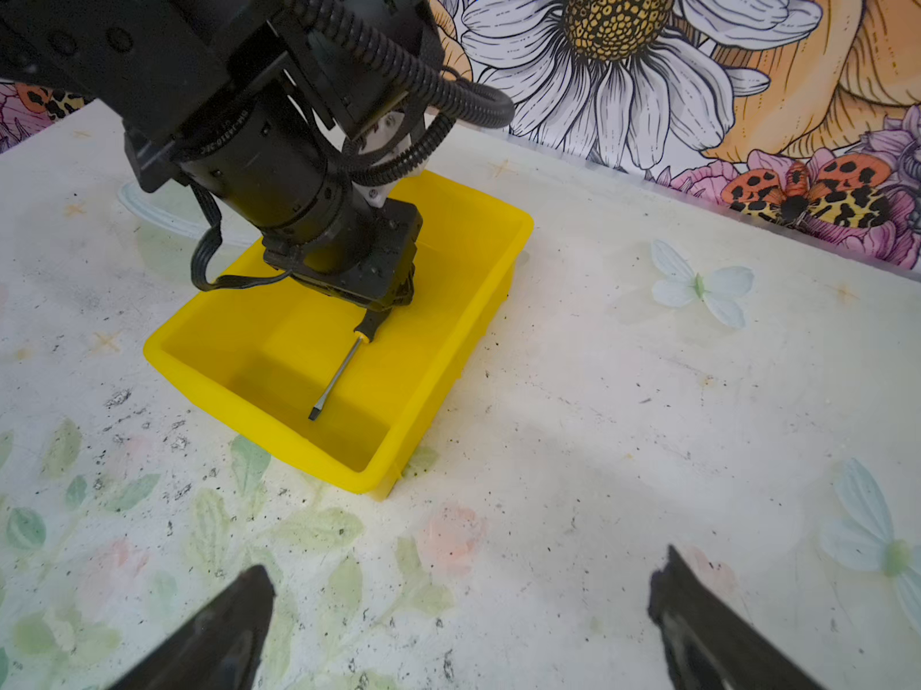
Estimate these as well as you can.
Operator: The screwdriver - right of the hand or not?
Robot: nope
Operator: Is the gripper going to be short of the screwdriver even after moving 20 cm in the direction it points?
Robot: yep
